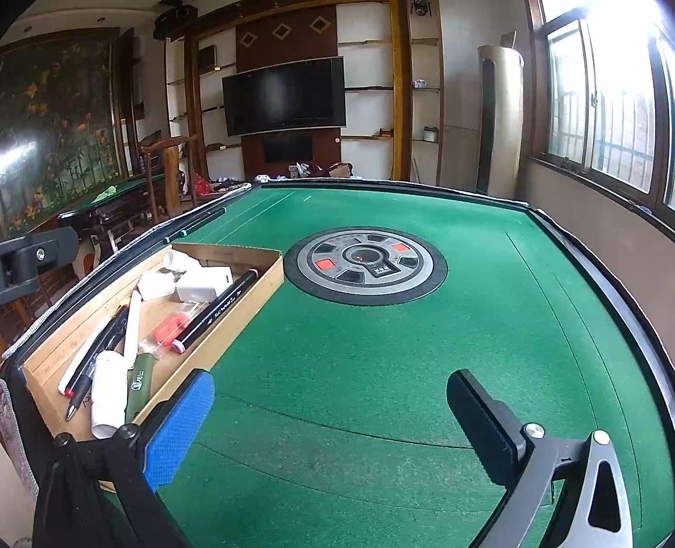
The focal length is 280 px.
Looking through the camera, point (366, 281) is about 13.3 inches away.
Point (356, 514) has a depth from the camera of 4.6 inches.
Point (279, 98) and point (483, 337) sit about 105.0 inches from each other.
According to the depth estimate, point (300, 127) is 90.6 inches from the camera.
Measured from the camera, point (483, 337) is 9.7 inches away.
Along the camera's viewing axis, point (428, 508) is 4.6 inches out.
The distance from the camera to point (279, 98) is 85.9 inches.
